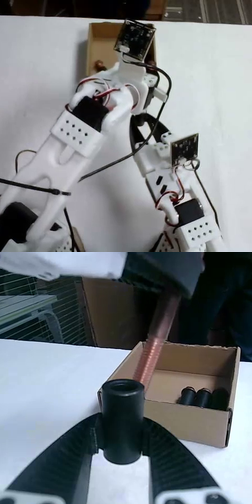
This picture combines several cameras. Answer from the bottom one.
Operator: Jaw opening for the black cylindrical sleeve near (123, 421), in m?
Robot: 0.020 m.
Operator: What's the depth of the black cylindrical sleeve near (123, 421) in this frame, in m?
Robot: 0.119 m.
Operator: I'm curious how long the black cylindrical sleeve near (123, 421) is. (Unit: m)
Robot: 0.043 m.
